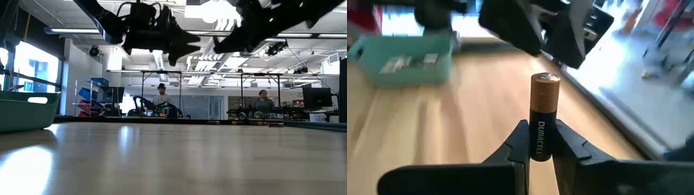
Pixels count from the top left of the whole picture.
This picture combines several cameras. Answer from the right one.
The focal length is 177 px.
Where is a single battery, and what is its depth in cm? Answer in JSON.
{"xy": [542, 117], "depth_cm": 9.1}
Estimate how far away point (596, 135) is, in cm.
38.0
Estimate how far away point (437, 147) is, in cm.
31.0
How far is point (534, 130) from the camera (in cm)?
9.3
